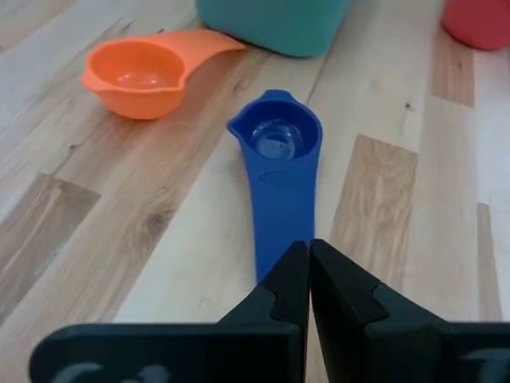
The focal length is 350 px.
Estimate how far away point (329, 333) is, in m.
0.082
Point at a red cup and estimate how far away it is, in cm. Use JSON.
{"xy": [487, 22], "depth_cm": 31.9}
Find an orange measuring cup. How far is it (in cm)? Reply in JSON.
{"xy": [139, 69], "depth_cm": 23.5}
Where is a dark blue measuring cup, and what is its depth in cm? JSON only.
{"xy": [276, 129], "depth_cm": 23.0}
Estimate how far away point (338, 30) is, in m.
0.325
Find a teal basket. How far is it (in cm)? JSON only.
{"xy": [290, 27], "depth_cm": 26.1}
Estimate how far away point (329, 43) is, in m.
0.292
